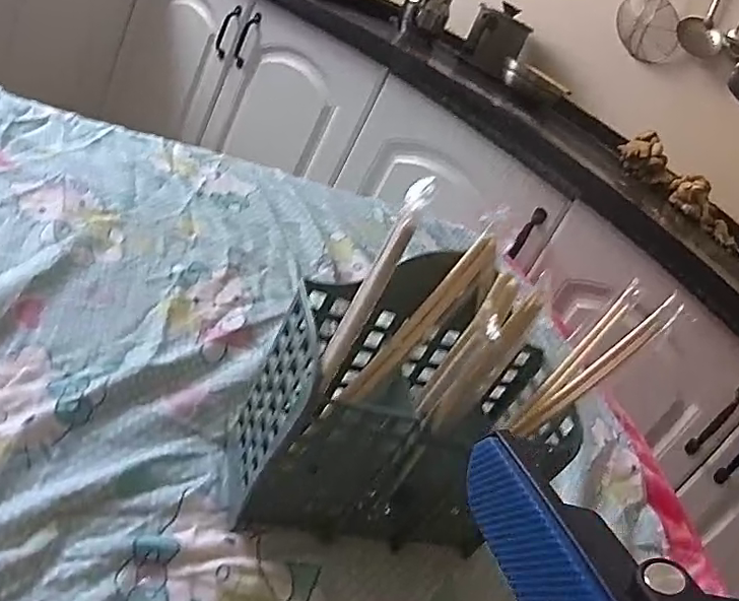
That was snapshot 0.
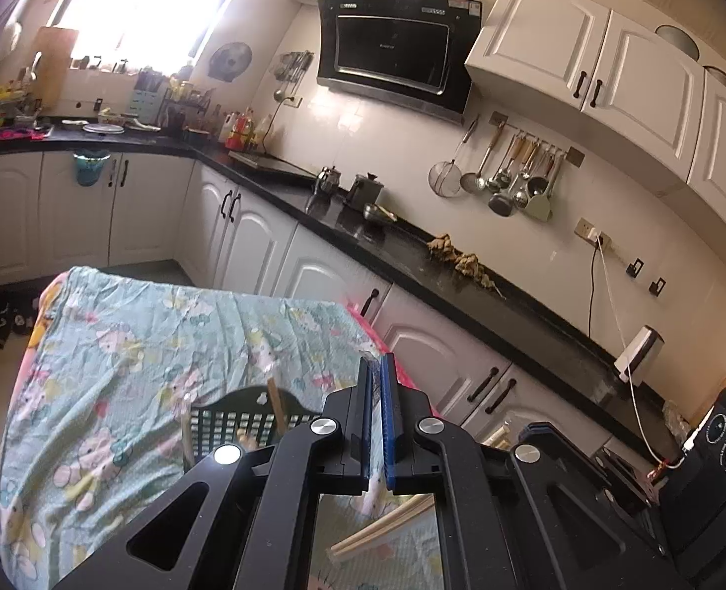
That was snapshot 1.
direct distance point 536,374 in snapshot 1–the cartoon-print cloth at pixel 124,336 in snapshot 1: 89.0 cm
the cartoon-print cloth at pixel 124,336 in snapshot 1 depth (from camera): 41.6 cm
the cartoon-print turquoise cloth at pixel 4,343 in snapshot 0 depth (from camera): 33.0 cm
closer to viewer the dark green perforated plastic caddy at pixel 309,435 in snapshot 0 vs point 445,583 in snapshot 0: The dark green perforated plastic caddy at pixel 309,435 in snapshot 0
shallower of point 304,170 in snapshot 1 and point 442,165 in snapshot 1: Point 442,165 in snapshot 1
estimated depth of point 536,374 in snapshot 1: 65.4 cm
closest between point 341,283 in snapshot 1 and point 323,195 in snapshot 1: Point 341,283 in snapshot 1
